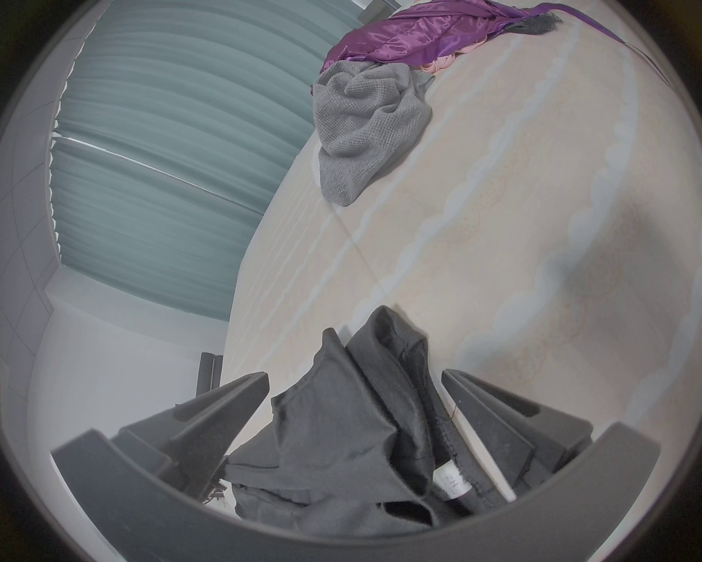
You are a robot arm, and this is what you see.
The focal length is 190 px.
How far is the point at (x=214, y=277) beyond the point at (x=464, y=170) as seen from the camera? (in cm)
164 centimeters
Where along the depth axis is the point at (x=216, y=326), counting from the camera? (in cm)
217 centimeters
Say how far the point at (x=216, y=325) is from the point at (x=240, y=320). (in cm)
213 centimeters
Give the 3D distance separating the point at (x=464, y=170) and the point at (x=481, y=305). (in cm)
10 centimeters
